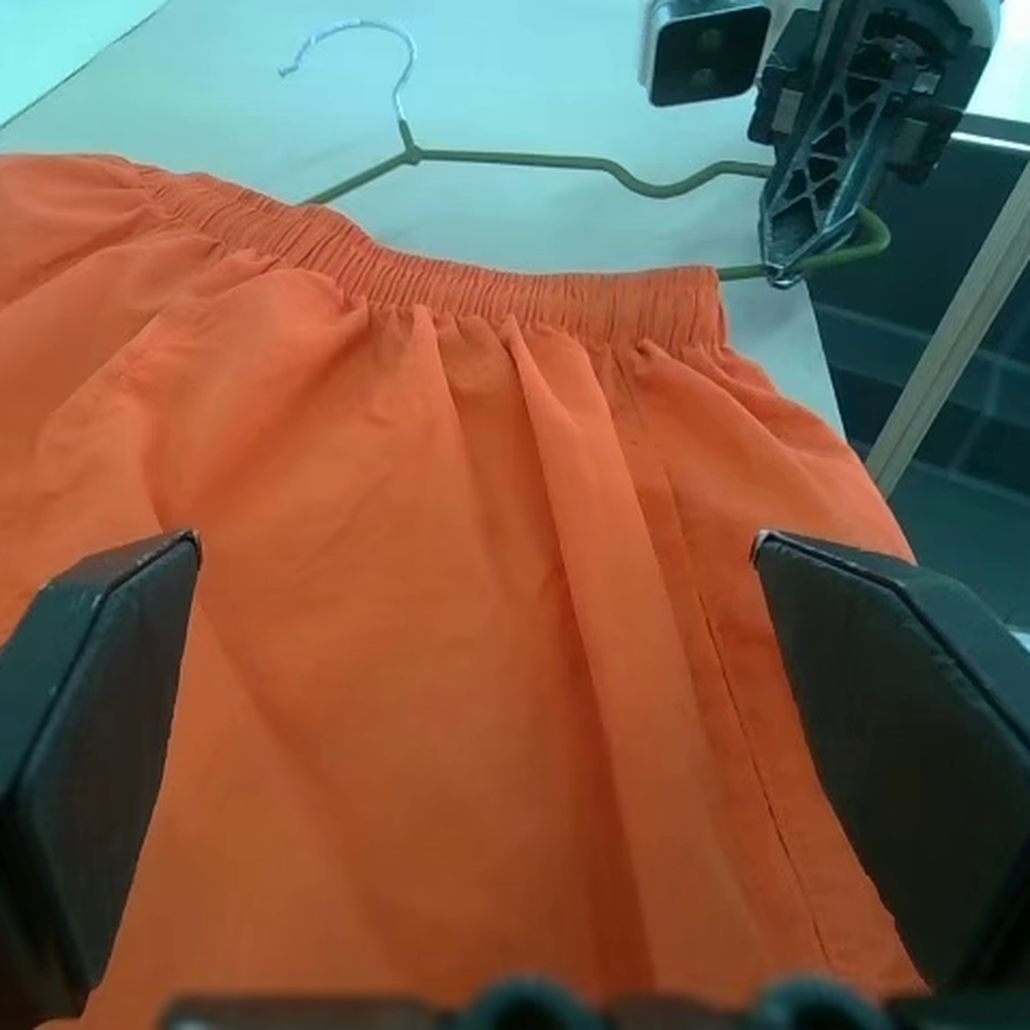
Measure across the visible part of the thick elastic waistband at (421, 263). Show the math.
Actual size ≈ 19.1 cm
Edges: (168, 217), (725, 320)
Size in the image = √((725 − 168)² + (320 − 217)²) = 566 px
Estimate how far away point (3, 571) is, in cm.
18.6
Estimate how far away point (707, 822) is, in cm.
13.4
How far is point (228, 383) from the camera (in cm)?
22.6
